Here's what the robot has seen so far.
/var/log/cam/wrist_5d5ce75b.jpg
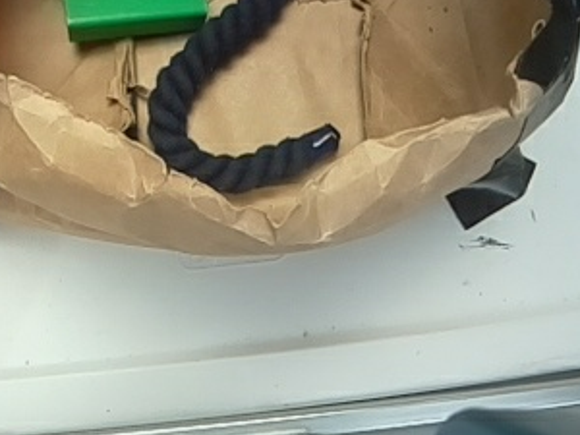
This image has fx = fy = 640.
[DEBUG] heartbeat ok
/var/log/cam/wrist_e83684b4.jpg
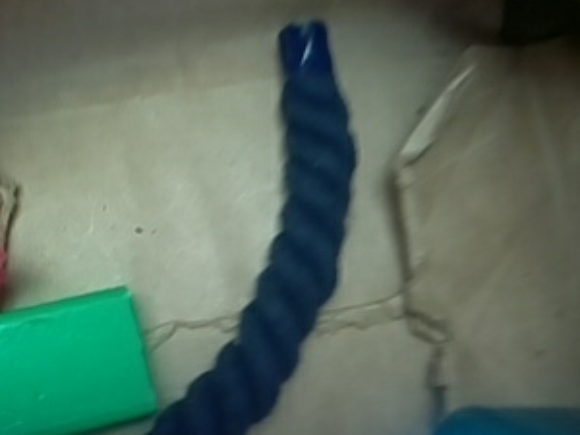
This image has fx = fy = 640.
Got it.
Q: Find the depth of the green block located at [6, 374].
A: 126 millimetres
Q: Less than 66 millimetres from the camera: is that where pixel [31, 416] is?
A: no
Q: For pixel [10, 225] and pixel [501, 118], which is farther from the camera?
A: pixel [501, 118]
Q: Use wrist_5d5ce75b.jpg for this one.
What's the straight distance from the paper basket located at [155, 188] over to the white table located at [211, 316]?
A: 135 millimetres
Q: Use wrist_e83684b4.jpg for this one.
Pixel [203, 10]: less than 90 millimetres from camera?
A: no
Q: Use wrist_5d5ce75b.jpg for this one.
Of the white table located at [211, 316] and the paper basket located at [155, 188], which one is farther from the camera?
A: the white table
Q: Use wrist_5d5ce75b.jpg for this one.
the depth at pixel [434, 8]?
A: 315 millimetres
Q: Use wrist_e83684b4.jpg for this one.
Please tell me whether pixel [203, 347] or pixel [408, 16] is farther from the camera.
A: pixel [408, 16]
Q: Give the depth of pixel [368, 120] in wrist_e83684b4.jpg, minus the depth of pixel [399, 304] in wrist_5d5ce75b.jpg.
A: -121 millimetres
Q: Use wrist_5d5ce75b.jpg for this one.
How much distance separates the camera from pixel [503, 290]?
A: 306 millimetres
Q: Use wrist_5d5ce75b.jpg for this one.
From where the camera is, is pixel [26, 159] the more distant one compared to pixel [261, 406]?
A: no
